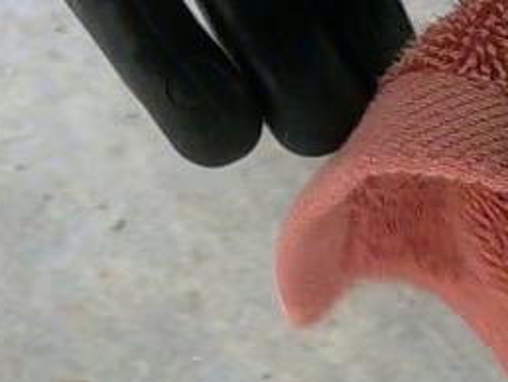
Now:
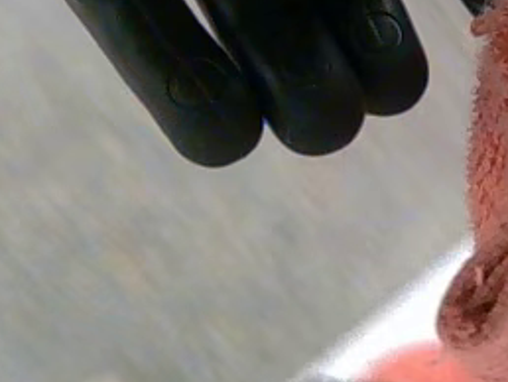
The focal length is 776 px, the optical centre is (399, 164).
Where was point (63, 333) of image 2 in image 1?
out of view
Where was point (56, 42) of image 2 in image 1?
out of view
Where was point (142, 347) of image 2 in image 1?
out of view
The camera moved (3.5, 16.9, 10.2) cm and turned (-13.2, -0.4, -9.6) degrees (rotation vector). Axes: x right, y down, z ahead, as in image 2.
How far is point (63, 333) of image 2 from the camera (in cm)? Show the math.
Same point in image 1: out of view, so can't triangulate
Estimated depth ≈ 55.2 cm
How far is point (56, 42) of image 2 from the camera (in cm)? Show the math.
Same point in image 1: out of view, so can't triangulate
Estimated depth ≈ 53.6 cm
